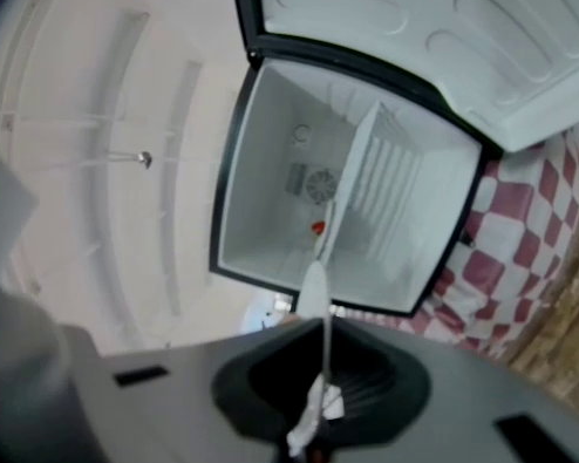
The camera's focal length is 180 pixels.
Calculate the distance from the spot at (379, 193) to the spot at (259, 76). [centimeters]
39.1 centimeters.
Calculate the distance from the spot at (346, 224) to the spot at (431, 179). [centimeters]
25.4 centimeters.
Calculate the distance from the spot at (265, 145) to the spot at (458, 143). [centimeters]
37.8 centimeters.
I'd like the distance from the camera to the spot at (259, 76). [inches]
9.1 inches.
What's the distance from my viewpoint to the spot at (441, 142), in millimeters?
249 millimeters.
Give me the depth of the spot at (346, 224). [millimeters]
481 millimeters.
